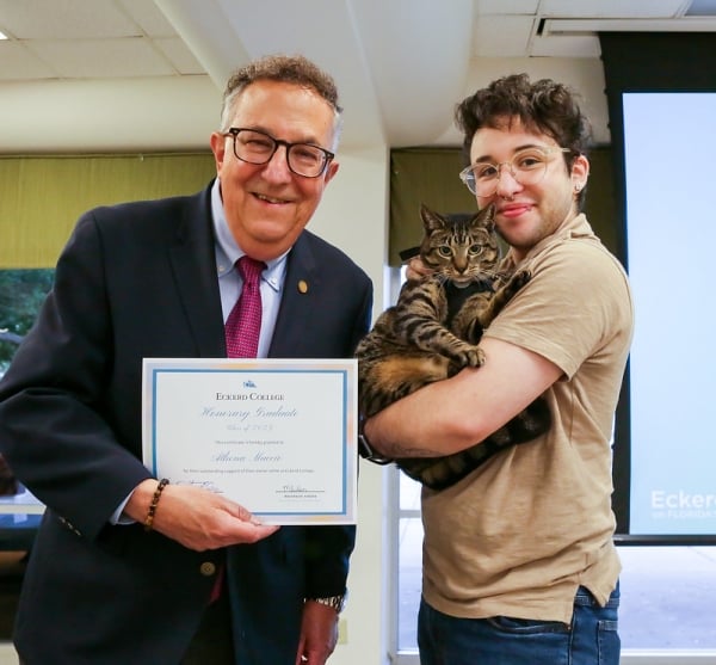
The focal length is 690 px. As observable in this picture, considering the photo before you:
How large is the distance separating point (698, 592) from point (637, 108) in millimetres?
2844

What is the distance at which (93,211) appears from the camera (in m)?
1.17

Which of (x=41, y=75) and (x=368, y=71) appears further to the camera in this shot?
(x=41, y=75)

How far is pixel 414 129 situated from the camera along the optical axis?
11.5ft

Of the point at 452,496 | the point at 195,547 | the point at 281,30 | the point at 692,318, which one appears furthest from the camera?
the point at 692,318

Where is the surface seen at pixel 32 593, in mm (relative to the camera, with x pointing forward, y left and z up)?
(1124, 533, -429)

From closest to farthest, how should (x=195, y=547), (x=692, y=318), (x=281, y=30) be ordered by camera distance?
(x=195, y=547)
(x=281, y=30)
(x=692, y=318)

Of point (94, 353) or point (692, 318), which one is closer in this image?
point (94, 353)

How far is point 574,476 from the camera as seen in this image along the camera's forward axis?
115 cm

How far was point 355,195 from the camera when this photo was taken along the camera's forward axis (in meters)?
3.54

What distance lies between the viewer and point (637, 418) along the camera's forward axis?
324cm

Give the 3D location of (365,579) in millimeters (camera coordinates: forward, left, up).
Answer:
(3428, -39, -1236)

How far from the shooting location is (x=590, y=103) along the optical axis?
3.43 meters

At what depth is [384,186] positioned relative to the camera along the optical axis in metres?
3.56

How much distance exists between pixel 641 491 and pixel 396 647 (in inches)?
64.5

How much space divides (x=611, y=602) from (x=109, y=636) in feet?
2.77

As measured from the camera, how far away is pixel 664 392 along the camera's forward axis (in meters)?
3.26

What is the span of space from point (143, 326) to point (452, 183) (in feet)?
9.42

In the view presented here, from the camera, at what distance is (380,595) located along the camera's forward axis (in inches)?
135

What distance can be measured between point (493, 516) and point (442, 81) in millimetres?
2345

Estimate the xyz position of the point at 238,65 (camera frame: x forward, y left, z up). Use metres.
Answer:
(2.81, 0.49, 1.10)

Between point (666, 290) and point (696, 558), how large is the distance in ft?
6.28

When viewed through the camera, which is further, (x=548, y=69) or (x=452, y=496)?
(x=548, y=69)
